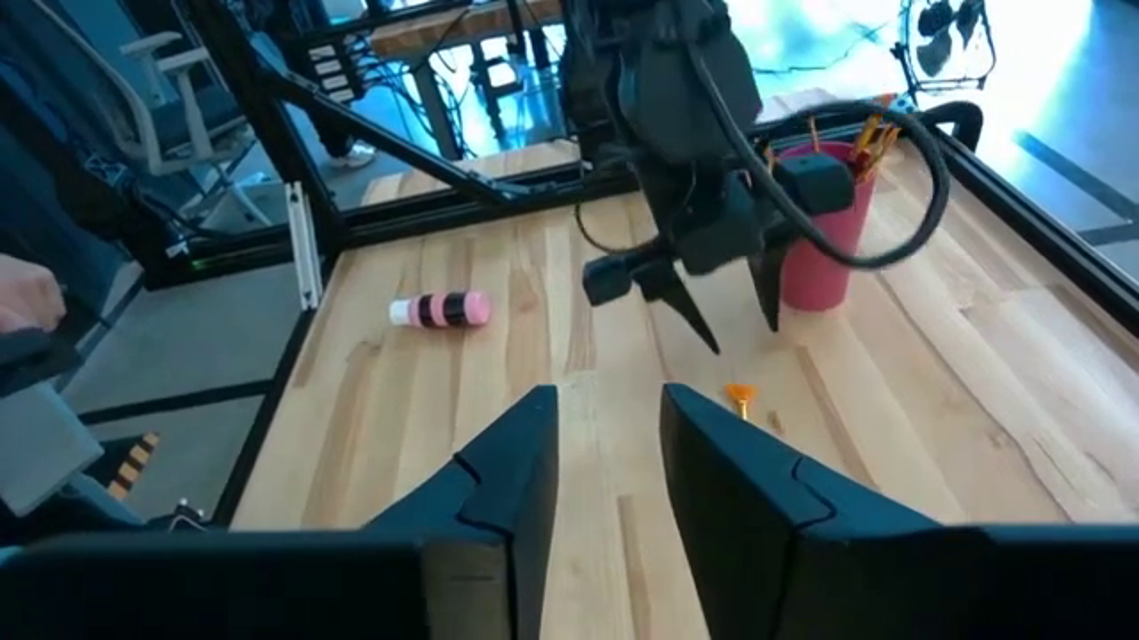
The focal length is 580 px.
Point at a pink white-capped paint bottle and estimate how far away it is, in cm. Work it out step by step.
Pixel: (433, 310)
Edge pixels: (390, 309), (490, 309)
Size in pixels = 490 - 390 = 100 px
True size ≈ 10.6 cm
Depth = focal length · true size / size in pixels = 580 · 10.6 / 100 = 61.5 cm
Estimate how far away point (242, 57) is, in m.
0.592
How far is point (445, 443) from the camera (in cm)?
49.1
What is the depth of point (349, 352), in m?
0.605
